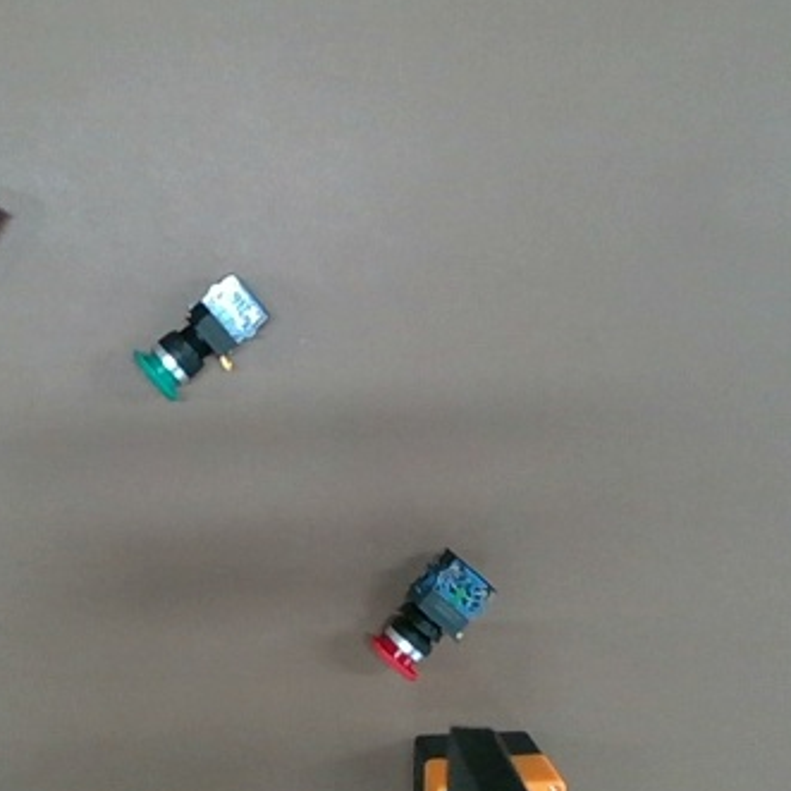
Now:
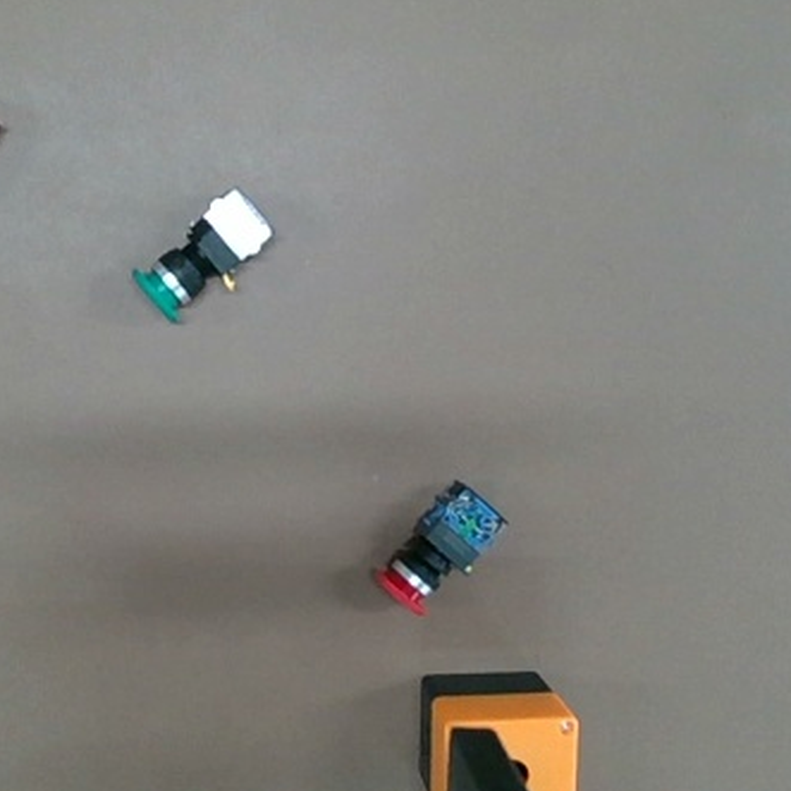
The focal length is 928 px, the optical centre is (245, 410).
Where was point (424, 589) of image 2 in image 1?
[415, 655]
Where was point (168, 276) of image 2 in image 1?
[167, 357]
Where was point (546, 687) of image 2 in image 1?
[535, 748]
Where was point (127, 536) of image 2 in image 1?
[129, 604]
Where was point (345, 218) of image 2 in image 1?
[337, 298]
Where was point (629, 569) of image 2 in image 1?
[615, 633]
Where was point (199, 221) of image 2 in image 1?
[197, 304]
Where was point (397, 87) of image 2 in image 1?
[387, 173]
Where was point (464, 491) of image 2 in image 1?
[455, 560]
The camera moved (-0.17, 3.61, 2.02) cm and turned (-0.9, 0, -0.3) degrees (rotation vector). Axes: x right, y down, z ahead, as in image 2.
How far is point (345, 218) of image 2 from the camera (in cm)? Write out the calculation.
Same point in image 1: (337, 298)
Lens distortion: small
Without the rotation = (337, 298) rotated by (0.9, 0, 0.3) degrees = (338, 284)
Parallax in y = 284 - 218 = 66 px
Pixels from centre = 284 - 410 = -126 px
Depth = (focal length · move down - pixels from centre · move ahead) / parallax = (928 · 3.61 - (-126) · 2.02) / 66 = (3350.08 - (-254.52)) / 66 = 3604.6 / 66 = 54.6 cm
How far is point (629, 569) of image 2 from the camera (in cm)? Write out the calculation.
Same point in image 1: (615, 633)
Lens distortion: small
Without the rotation = (615, 633) rotated by (0.9, 0, 0.3) degrees = (613, 620)
Parallax in y = 620 - 569 = 51 px
Pixels from centre = 620 - 410 = 210 px
Depth = (focal length · move down - pixels from centre · move ahead) / parallax = (928 · 3.61 - 210 · 2.02) / 51 = (3350.08 - 424.2) / 51 = 2925.88 / 51 = 57.4 cm
